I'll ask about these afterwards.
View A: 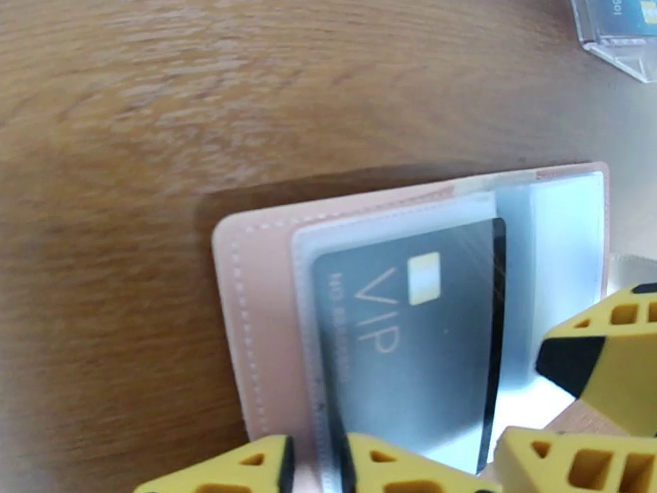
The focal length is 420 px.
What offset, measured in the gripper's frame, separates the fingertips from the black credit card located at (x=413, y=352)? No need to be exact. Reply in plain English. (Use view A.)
You'd move 0.02 metres to the right, 0.01 metres up and 0.02 metres forward.
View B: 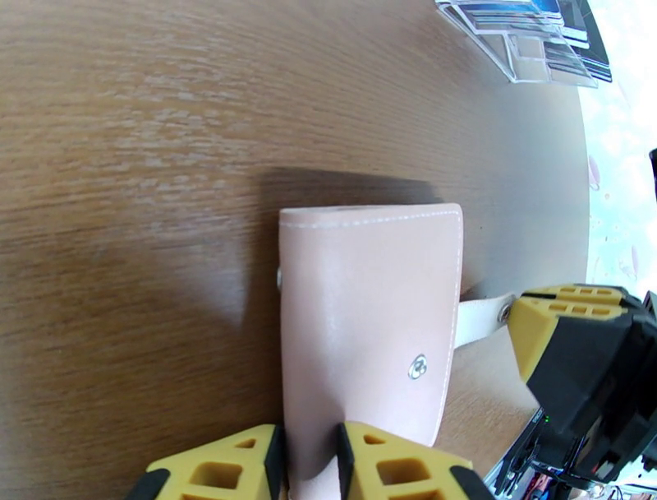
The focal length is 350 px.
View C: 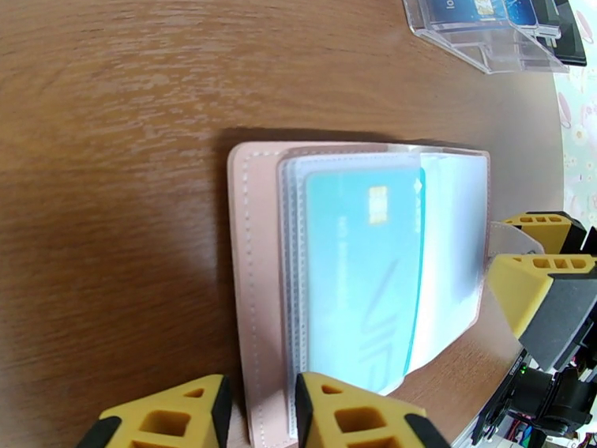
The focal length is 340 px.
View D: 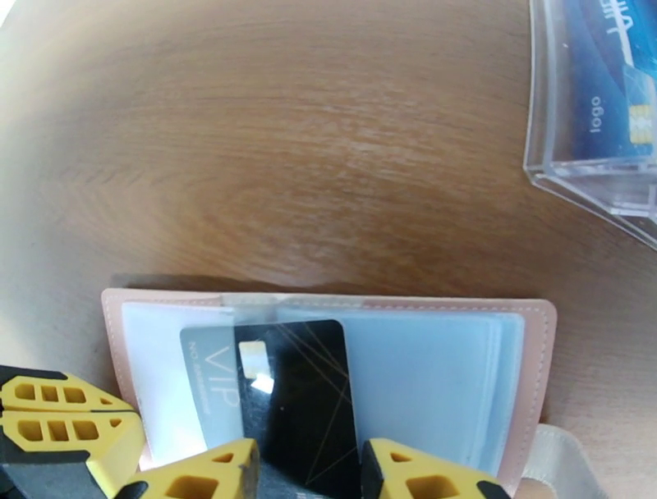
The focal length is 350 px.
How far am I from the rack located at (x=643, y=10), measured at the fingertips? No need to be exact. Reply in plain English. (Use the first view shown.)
Around 0.20 metres, I'd say.
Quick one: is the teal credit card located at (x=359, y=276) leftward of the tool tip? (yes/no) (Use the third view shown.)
No
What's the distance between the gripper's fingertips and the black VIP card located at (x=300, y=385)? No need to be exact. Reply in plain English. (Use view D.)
About 0.02 metres straight-line.
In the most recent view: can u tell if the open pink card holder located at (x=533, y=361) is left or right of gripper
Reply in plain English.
Right, as far as I can tell.
